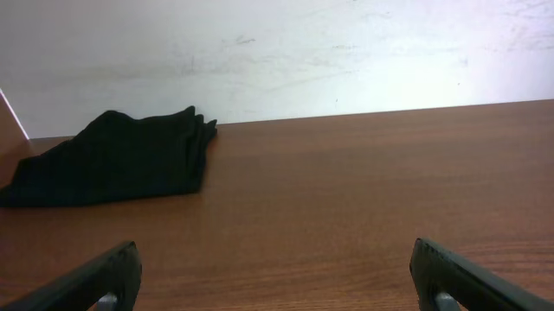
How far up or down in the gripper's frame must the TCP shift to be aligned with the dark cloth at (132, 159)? Go 5.5 in down.
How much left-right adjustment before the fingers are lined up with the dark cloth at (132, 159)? Something like 9.7 in to the left.
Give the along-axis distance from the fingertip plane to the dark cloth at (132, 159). Close to 13.7 in.
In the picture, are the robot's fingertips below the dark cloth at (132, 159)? Yes.
